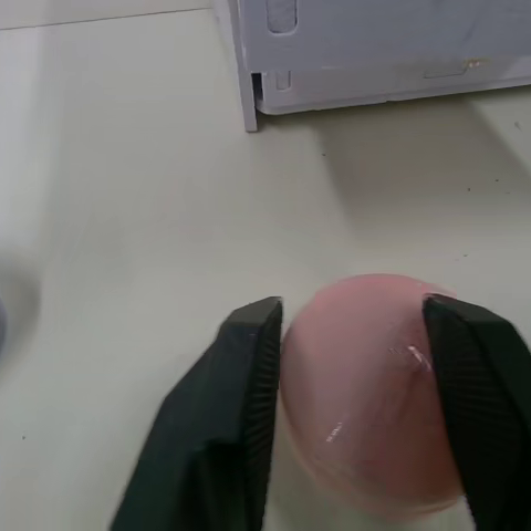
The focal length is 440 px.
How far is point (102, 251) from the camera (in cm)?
14.0
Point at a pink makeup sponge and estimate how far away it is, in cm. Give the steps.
Position in the image: (366, 398)
Endpoints: (284, 405), (436, 389)
Size in the image = √((436 - 284)² + (405 - 389)²) = 153 px
Physical size ≈ 3.0 cm
Depth = focal length · physical size / size in the image = 440 · 3.0 / 153 = 8.6 cm
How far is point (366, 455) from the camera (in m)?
0.079
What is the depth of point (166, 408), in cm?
6.3
